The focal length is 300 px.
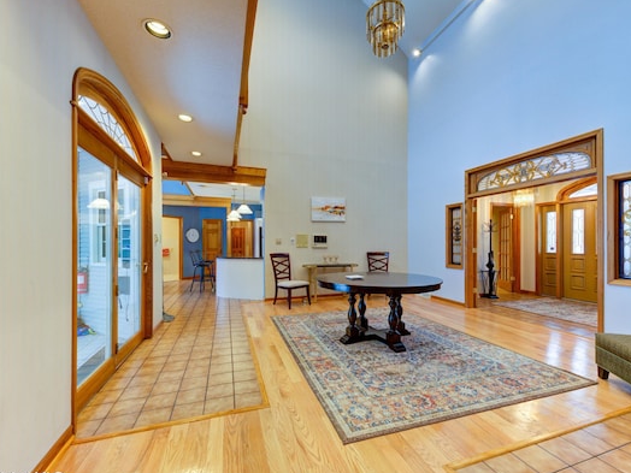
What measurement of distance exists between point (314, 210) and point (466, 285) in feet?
10.6

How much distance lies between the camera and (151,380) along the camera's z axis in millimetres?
2516

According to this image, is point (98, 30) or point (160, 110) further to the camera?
point (160, 110)

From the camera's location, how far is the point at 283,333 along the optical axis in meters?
3.77

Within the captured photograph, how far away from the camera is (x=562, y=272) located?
6.10 m

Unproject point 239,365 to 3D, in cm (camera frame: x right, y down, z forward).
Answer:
(-71, 122, 283)

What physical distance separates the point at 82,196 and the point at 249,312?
321 centimetres

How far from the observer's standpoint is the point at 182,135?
159 inches

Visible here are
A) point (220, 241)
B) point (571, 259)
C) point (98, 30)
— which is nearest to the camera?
point (98, 30)

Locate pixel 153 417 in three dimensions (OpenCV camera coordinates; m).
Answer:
(-1.05, 1.19, 1.99)

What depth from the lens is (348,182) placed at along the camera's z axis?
21.5ft

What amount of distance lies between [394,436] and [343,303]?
391 cm

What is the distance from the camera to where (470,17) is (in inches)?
212

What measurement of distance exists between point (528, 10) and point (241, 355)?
20.1 feet

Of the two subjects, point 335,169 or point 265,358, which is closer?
point 265,358

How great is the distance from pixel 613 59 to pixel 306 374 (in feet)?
15.8

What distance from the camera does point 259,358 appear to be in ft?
9.87

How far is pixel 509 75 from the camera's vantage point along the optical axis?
462cm

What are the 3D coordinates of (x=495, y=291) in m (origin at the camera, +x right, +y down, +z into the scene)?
(3.99, 1.23, 6.46)

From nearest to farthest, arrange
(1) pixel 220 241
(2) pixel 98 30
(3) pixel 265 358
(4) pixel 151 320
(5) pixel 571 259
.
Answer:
1. (2) pixel 98 30
2. (3) pixel 265 358
3. (4) pixel 151 320
4. (5) pixel 571 259
5. (1) pixel 220 241

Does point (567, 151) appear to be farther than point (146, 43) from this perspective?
Yes

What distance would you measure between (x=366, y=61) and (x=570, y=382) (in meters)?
6.85

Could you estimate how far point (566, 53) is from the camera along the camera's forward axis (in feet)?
12.7
